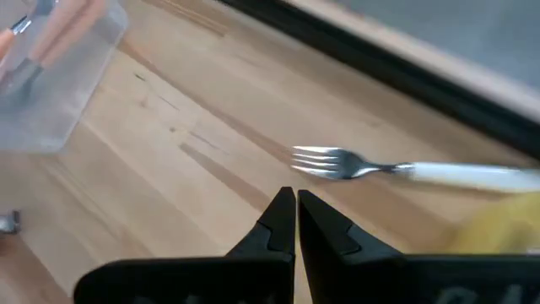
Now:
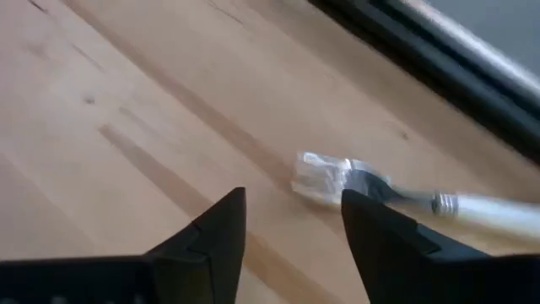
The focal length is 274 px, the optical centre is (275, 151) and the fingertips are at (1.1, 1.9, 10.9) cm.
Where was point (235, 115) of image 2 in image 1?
[260, 126]
